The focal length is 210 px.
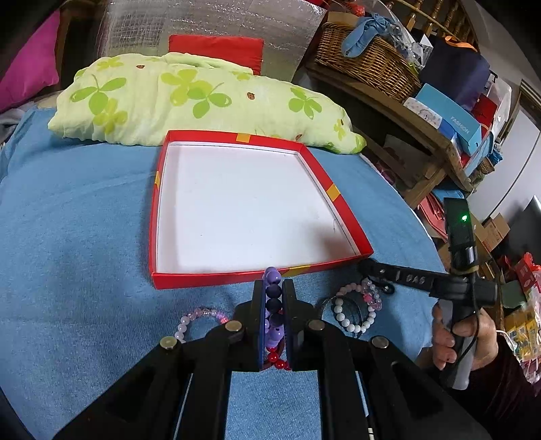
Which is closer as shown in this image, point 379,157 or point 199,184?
point 199,184

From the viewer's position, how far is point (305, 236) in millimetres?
269

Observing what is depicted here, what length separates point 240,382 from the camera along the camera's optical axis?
0.466 ft

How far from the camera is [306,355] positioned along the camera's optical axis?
6.5cm

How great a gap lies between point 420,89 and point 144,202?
1.022m

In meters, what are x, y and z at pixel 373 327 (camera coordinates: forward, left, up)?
(0.219, -0.130, -0.120)

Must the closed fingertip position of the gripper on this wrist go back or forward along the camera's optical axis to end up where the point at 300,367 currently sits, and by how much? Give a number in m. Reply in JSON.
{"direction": "back", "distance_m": 0.066}

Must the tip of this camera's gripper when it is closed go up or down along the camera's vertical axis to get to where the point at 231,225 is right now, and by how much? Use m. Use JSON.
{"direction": "up", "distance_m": 0.043}

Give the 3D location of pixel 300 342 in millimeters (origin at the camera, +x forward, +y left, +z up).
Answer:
(70, -12, -42)

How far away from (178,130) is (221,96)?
0.115 metres

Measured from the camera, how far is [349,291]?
23.7cm

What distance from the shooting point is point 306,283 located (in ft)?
0.744

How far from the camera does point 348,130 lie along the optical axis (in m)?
0.529

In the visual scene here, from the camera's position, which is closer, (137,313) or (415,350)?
(137,313)

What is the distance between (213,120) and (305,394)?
433 millimetres

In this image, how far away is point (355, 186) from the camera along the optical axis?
0.444m

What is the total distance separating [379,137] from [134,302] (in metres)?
1.112

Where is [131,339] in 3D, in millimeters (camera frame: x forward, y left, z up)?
(130, 118, -91)

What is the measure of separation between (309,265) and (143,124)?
345 mm

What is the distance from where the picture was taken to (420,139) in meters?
0.477

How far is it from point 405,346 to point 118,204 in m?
0.429

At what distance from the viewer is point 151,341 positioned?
0.449 feet

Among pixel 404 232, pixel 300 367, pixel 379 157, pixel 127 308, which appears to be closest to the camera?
pixel 300 367

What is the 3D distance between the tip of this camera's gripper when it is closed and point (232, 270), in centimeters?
8.3

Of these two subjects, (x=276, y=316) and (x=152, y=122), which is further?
(x=152, y=122)

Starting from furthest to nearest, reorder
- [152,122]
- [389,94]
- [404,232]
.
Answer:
[389,94] → [404,232] → [152,122]

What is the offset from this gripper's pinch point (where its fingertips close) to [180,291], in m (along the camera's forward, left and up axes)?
(0.044, 0.083, -0.020)
